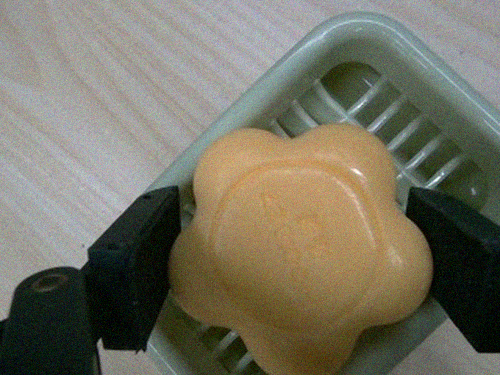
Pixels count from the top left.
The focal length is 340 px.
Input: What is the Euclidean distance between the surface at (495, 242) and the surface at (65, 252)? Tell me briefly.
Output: Looks like 5.9 inches.
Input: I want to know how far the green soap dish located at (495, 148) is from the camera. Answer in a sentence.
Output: It's about 3.8 inches away.
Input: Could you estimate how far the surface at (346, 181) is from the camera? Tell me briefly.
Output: 2.7 inches, roughly.
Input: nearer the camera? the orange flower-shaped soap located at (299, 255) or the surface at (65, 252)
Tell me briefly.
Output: the orange flower-shaped soap located at (299, 255)
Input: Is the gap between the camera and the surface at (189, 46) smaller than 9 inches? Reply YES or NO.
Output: YES
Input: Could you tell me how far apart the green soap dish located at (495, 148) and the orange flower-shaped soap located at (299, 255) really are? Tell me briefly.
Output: Roughly 2.8 inches.
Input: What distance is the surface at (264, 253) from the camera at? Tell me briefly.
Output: Looks like 2.8 inches.
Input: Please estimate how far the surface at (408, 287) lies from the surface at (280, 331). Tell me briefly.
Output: About 1.1 inches.
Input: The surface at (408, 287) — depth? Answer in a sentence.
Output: I'd say 2.7 inches.
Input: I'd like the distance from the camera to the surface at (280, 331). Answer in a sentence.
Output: It's about 2.8 inches away.
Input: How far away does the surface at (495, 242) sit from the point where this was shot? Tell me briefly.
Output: Close to 2.5 inches.
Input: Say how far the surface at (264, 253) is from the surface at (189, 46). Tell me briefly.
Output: Somewhere around 4.2 inches.
